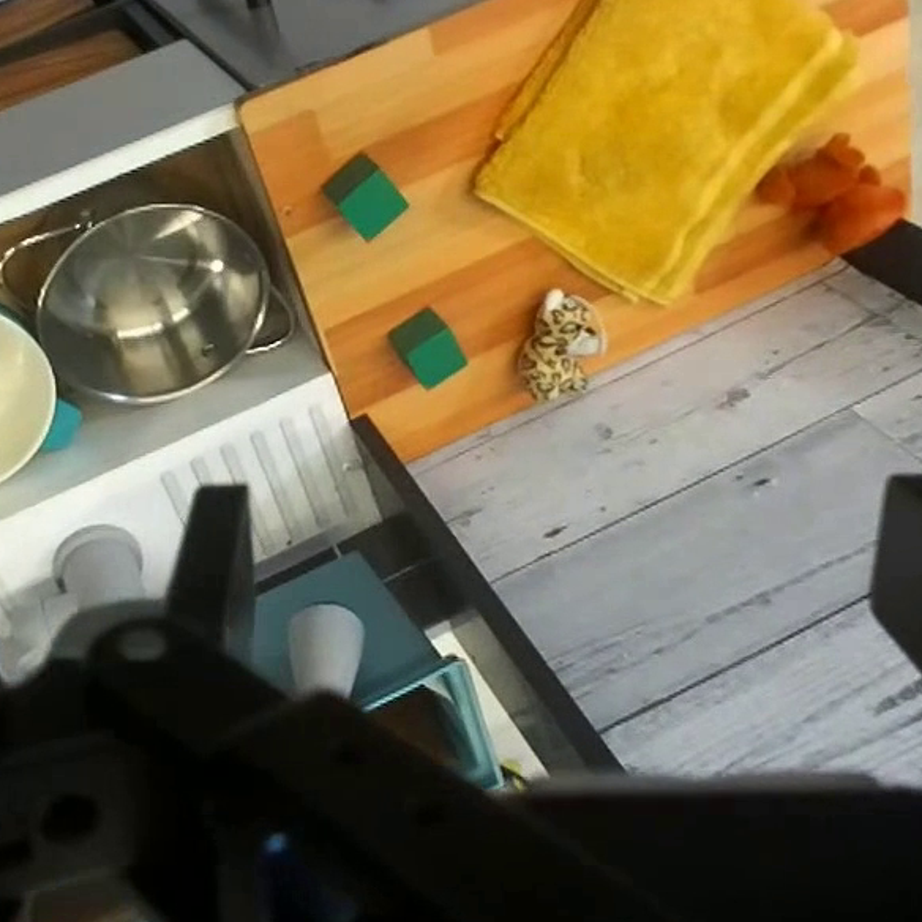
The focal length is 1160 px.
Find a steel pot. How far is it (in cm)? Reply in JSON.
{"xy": [152, 302], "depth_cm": 66.3}
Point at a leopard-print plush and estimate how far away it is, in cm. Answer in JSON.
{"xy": [554, 360], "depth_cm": 67.8}
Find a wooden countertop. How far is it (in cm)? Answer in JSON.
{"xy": [319, 262], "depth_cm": 61.2}
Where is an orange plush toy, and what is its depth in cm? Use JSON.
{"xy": [839, 194], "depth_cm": 67.8}
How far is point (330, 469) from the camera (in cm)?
67.4
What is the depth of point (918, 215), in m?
1.422
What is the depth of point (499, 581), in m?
0.628
